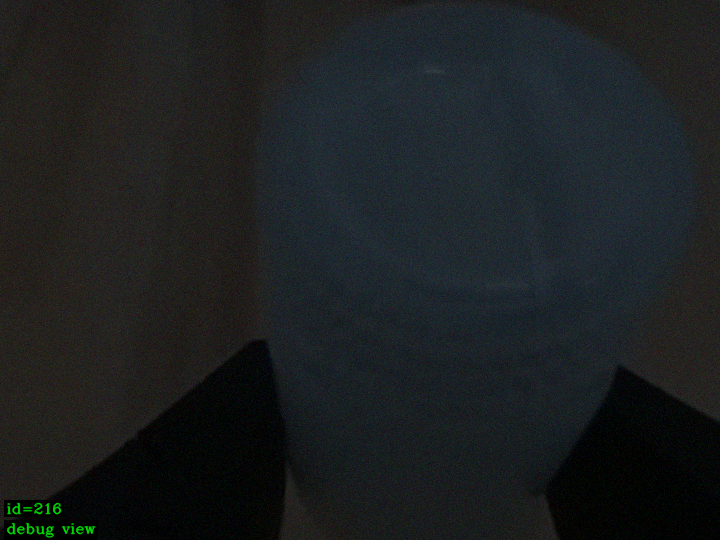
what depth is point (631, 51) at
around 8.7 inches
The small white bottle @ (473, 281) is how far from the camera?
around 2.3 inches
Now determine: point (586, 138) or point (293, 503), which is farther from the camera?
point (293, 503)
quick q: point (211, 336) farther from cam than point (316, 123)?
yes
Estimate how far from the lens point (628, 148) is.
around 2.5 inches
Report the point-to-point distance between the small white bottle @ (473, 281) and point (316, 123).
around 0.7 inches
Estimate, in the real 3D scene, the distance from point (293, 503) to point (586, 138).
around 3.8 inches
